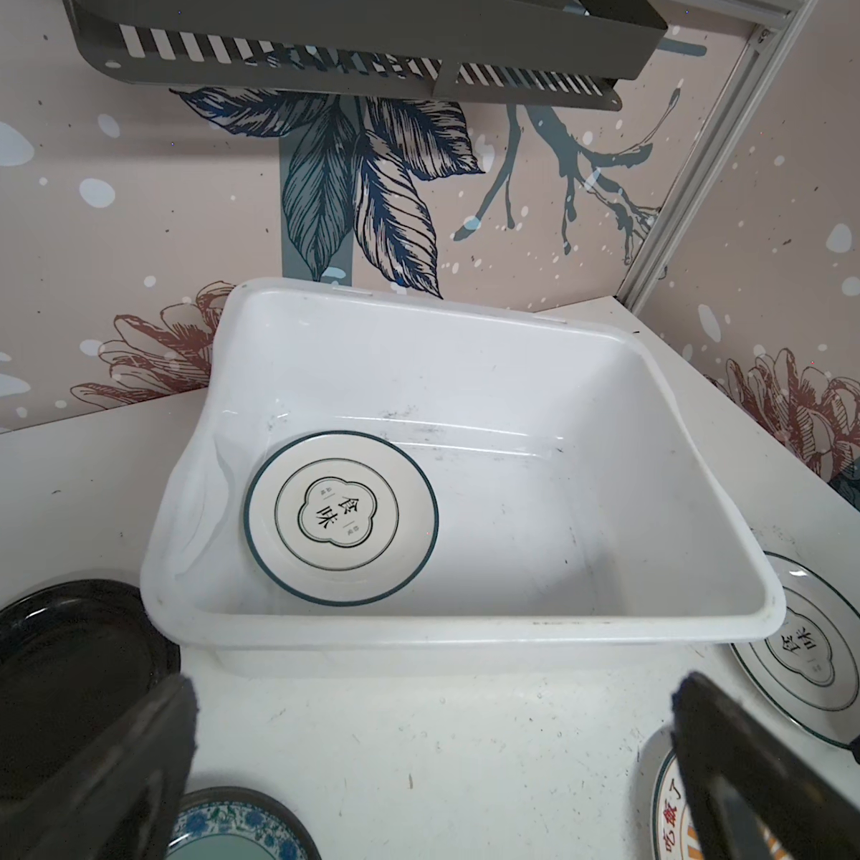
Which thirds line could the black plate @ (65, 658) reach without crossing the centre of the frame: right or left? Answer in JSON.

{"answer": "left"}

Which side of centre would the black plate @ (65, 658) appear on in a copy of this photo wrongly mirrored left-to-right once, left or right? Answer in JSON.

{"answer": "right"}

